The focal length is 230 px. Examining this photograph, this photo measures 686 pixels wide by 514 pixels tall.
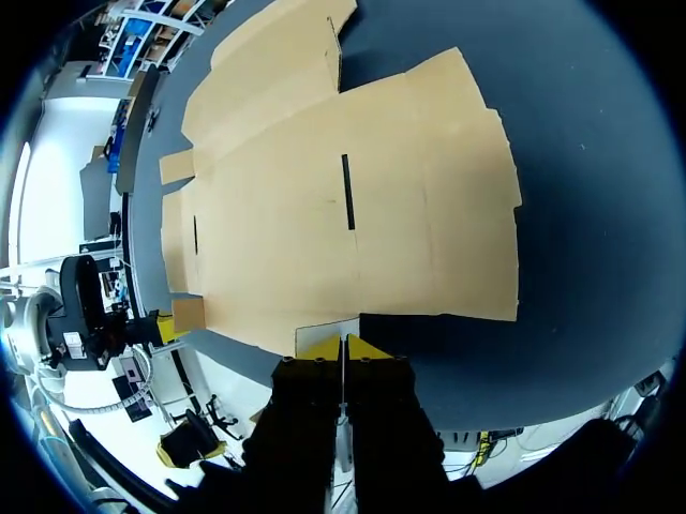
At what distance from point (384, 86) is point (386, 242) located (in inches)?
3.75

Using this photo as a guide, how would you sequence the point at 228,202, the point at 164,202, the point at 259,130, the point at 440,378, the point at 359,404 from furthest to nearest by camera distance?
the point at 164,202 → the point at 228,202 → the point at 259,130 → the point at 440,378 → the point at 359,404

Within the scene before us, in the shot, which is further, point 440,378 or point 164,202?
point 164,202

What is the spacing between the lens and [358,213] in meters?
0.12

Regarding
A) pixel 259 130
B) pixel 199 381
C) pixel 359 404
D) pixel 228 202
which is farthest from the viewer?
pixel 199 381

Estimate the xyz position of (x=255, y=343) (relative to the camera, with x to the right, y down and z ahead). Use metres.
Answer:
(-0.079, 0.076, 0.179)

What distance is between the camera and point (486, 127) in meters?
0.09

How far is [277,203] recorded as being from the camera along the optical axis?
0.496 ft

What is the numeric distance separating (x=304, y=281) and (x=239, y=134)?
0.481ft

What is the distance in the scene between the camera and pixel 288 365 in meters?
0.08

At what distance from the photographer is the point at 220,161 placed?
0.18 m

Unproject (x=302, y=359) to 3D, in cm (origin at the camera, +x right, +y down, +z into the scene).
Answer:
(-1.7, 4.0, 8.2)

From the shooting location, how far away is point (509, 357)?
0.09 meters

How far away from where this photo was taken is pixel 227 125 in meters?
0.18

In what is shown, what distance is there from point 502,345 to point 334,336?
3.54 inches

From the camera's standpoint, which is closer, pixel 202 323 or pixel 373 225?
pixel 373 225

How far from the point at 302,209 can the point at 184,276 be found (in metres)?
0.22

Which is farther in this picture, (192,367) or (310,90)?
(192,367)

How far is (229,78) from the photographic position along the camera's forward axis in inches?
6.94

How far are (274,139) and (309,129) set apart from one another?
32 mm

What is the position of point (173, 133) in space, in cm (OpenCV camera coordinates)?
(-30.0, -21.7, 26.3)

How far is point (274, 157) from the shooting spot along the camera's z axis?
0.15 m

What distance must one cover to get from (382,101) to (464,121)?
0.05 m
